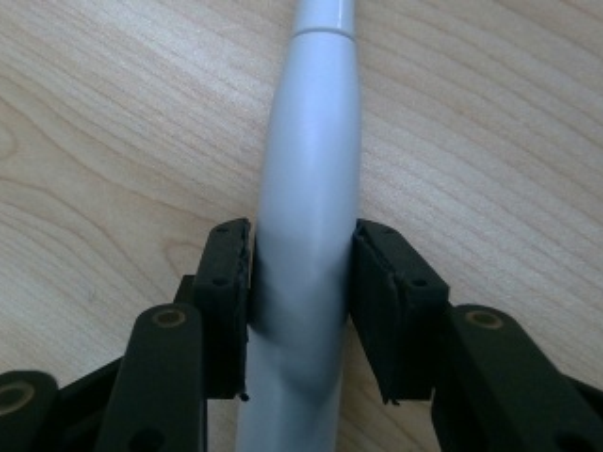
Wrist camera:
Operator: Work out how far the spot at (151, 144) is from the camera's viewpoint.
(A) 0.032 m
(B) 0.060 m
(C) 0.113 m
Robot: (C) 0.113 m
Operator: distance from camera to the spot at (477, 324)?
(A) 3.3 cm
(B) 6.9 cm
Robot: (B) 6.9 cm
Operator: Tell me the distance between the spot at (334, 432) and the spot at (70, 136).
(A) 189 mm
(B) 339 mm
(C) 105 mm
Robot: (C) 105 mm
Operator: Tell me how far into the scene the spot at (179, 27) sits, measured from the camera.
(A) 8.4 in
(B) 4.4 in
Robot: (B) 4.4 in
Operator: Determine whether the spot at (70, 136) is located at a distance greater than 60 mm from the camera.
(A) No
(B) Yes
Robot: (B) Yes
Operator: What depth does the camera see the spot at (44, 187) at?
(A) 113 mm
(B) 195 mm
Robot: (A) 113 mm
